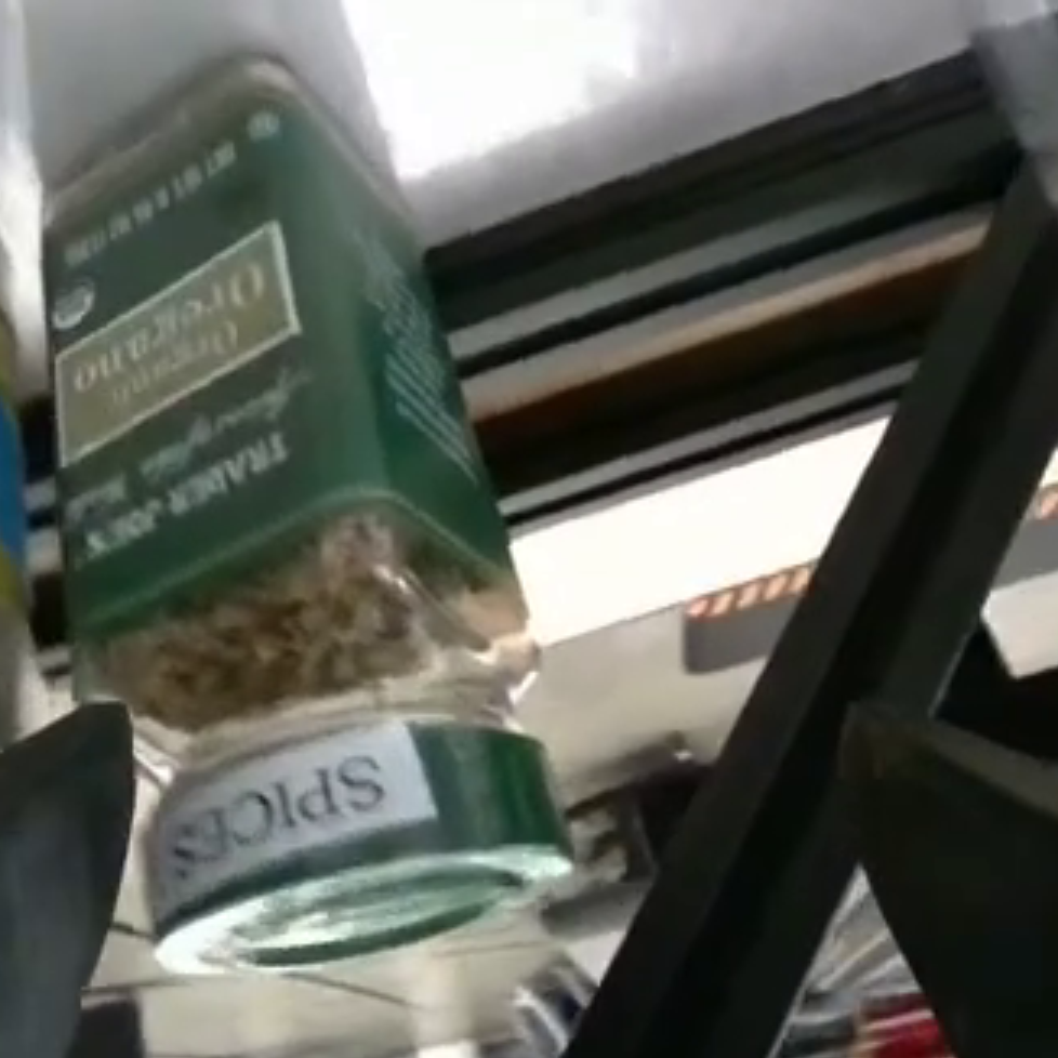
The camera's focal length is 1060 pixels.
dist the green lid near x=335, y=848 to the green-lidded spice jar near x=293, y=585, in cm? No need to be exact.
3 cm
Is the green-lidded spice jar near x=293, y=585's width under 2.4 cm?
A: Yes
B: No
B
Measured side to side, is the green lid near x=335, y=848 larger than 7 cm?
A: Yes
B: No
B
